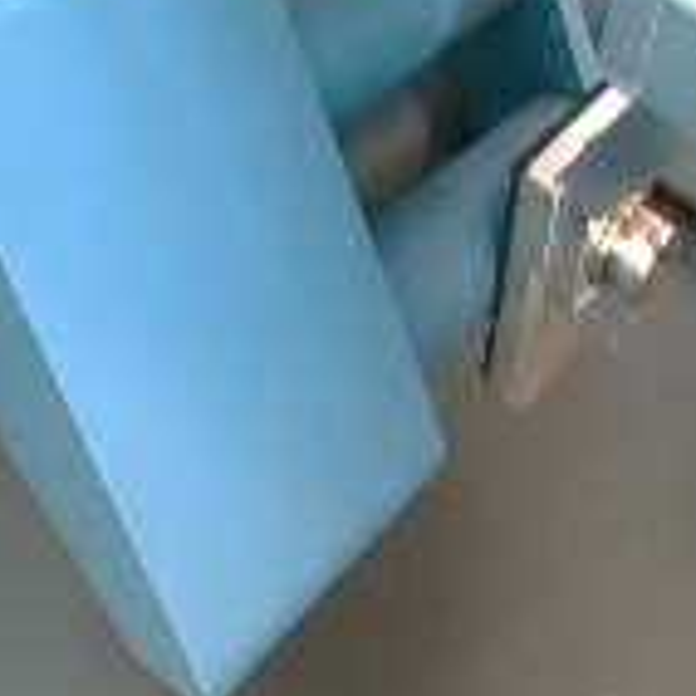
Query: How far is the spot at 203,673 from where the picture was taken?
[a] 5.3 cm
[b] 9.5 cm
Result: [b]
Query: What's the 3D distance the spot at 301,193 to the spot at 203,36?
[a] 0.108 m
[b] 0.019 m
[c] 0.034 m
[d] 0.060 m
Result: [b]
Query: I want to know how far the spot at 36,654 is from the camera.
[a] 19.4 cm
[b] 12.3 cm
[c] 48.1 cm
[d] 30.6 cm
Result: [a]
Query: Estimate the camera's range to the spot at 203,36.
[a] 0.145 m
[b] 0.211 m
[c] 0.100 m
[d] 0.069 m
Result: [c]
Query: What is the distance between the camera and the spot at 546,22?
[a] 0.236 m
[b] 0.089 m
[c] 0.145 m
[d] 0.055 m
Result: [c]
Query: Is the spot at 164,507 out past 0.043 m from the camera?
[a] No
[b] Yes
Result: [b]
